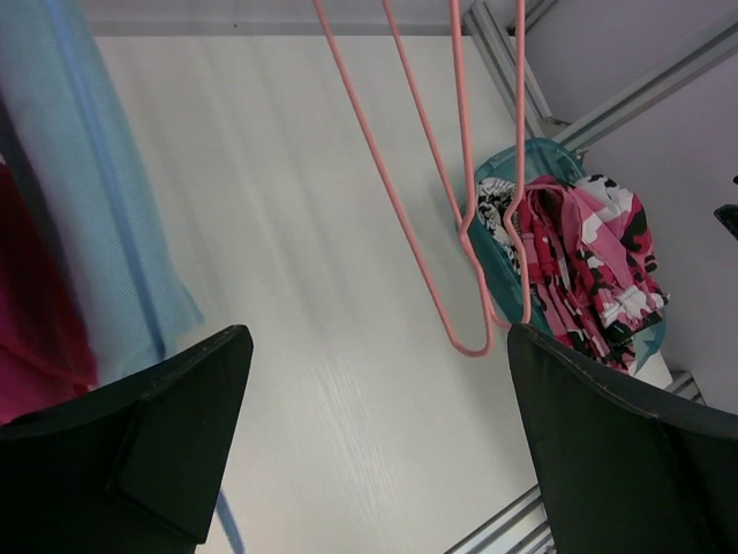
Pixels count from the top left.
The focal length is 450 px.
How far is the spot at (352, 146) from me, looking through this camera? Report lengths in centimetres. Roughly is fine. Around 63 centimetres.
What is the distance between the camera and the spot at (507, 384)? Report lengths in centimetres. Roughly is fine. Maybe 63 centimetres.
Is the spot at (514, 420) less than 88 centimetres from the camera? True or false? True.
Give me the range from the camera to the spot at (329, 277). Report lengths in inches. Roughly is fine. Looks like 22 inches.
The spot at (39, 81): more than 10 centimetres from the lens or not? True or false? True.
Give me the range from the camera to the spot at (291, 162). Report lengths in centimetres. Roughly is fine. It's 58 centimetres away.
